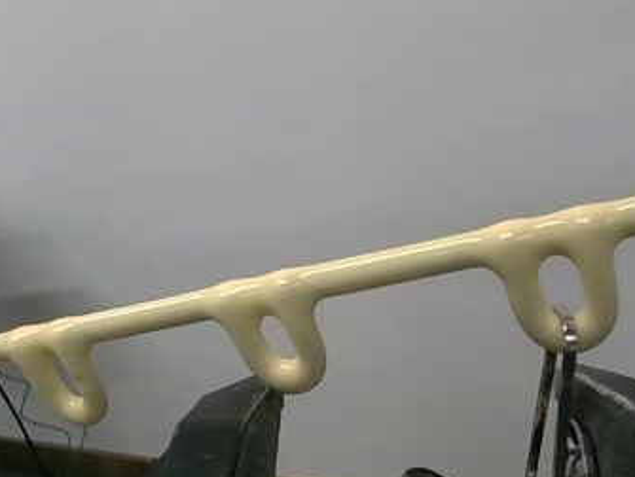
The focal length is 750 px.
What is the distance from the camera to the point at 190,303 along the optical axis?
0.11 m

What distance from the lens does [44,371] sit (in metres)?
0.12

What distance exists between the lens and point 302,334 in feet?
0.34

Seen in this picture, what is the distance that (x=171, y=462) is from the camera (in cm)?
7.5

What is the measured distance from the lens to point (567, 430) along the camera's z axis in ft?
0.31

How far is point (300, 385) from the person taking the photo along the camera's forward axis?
0.328 ft

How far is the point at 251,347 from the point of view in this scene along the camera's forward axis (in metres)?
0.10

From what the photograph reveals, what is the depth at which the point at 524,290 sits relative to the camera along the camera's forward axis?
0.320 ft
